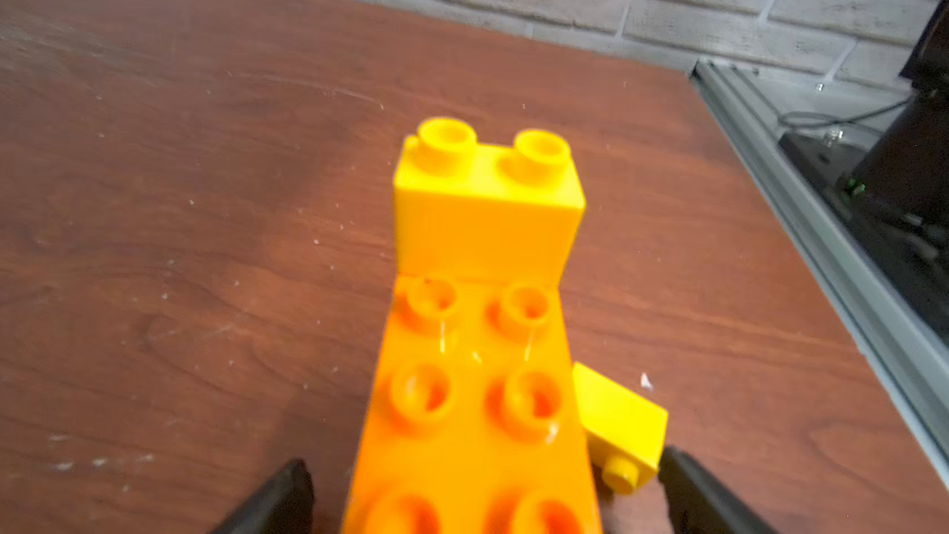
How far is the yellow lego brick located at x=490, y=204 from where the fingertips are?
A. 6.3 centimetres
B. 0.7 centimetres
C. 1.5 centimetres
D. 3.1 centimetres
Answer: A
